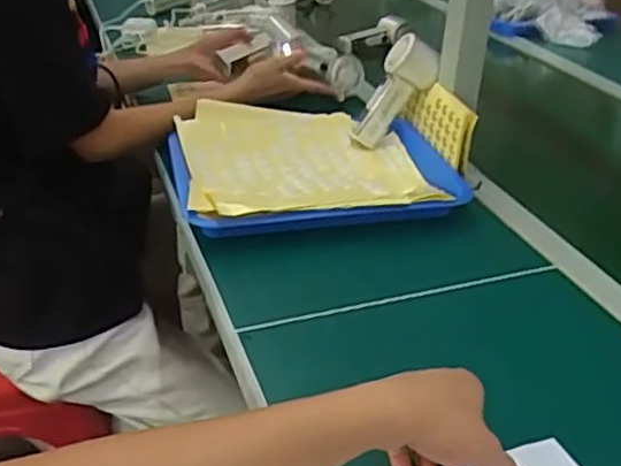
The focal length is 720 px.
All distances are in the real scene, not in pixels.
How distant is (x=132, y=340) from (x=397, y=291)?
1.375 feet

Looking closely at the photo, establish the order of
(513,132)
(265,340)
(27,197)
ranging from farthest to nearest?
(513,132) > (27,197) > (265,340)

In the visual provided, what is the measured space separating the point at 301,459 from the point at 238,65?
82.8cm

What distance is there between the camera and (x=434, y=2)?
71.94 inches

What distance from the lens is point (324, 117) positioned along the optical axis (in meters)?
1.011

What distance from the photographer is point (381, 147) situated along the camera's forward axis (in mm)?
989

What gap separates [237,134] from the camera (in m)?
0.961

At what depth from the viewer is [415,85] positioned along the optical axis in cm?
93.9

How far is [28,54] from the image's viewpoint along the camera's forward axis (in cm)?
100.9

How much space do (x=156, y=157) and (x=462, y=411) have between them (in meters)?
0.630

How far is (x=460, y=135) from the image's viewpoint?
859mm

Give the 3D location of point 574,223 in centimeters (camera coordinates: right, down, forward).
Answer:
(61.9, -2.2, 168.2)

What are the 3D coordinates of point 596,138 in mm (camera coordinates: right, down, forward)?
(648, -214, 1622)

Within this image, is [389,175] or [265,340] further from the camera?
[389,175]

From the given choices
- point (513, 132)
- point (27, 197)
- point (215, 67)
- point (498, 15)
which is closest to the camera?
point (27, 197)

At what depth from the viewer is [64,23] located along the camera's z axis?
93.2cm

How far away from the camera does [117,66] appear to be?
1183 mm

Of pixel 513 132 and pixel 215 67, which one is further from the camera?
pixel 513 132

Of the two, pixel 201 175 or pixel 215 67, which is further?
pixel 215 67

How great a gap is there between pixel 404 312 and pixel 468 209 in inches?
6.90

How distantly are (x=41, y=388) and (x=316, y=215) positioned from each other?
453 mm

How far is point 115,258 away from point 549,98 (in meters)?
1.080

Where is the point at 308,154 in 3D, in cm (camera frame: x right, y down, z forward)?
(-0.2, -10.9, 100.4)
